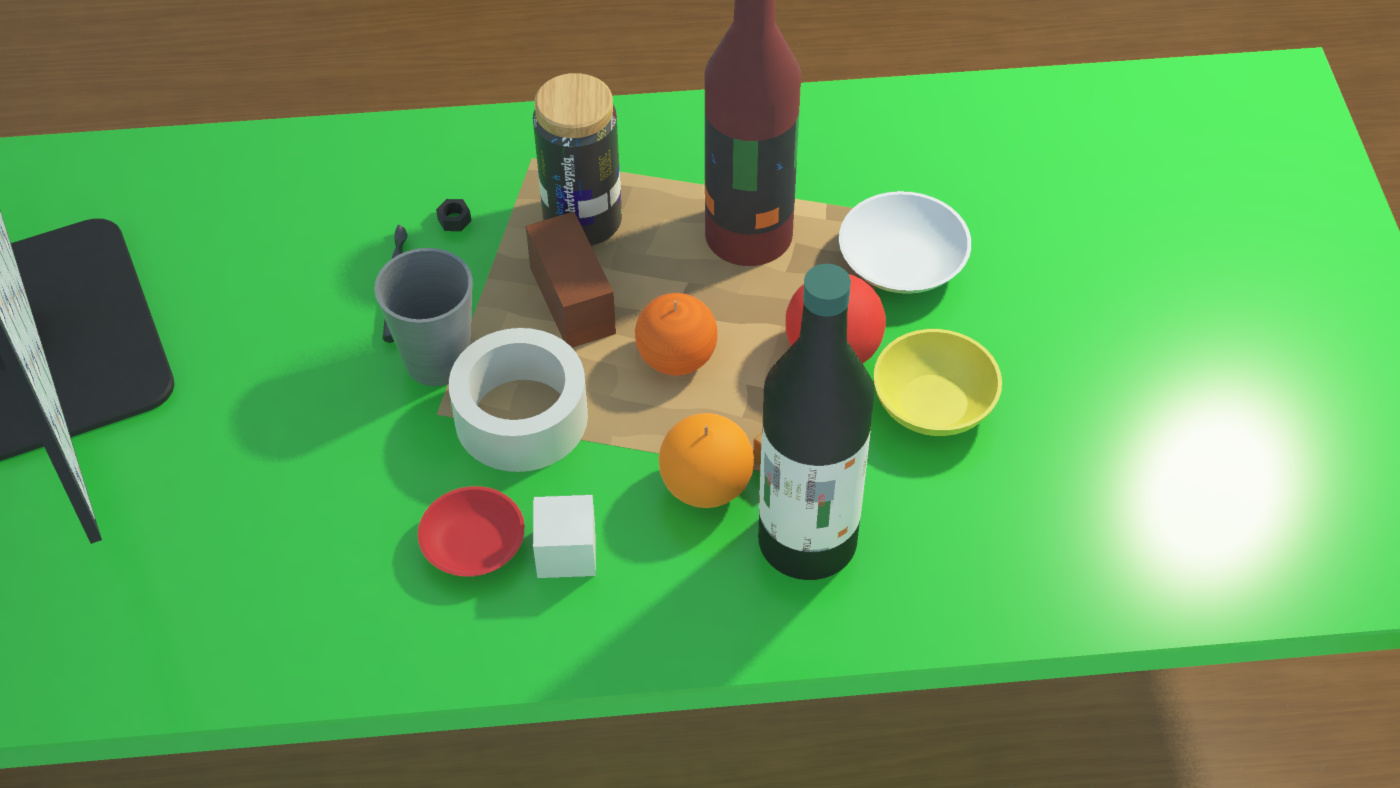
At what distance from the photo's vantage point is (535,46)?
112.51 inches

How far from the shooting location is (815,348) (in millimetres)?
1245

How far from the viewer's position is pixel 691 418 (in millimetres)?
1446

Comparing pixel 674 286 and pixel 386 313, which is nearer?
pixel 386 313

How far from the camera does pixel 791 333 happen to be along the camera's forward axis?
1518mm

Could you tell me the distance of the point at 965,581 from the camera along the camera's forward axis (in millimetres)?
1429

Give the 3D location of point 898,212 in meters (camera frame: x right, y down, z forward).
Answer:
(0.170, -0.156, 1.633)

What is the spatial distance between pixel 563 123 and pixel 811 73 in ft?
4.46

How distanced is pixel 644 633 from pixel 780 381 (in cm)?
24.1

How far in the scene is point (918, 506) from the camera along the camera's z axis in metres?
1.47

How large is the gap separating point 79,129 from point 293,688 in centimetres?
161.9

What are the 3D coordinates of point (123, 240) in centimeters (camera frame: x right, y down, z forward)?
(-49.3, -13.1, 162.7)

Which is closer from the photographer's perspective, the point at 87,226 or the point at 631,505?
the point at 631,505

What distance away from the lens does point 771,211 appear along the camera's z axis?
1.57 meters

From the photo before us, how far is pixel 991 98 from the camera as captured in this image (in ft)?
5.71

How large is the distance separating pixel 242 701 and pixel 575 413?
1.078 ft

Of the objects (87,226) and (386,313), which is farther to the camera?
(87,226)
